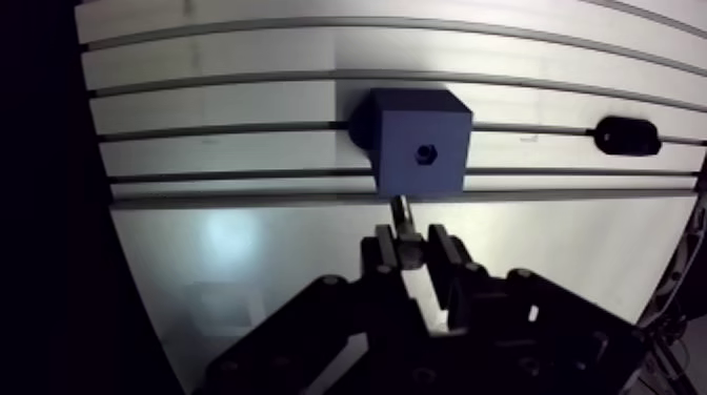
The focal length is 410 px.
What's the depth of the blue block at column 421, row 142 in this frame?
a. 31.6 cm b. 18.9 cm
a. 31.6 cm
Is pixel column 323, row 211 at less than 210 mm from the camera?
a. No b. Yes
a. No
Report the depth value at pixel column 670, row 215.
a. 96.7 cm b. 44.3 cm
b. 44.3 cm
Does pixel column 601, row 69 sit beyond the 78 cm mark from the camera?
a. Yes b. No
b. No
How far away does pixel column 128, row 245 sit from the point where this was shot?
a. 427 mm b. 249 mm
a. 427 mm
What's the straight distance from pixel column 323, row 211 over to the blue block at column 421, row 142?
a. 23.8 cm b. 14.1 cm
b. 14.1 cm
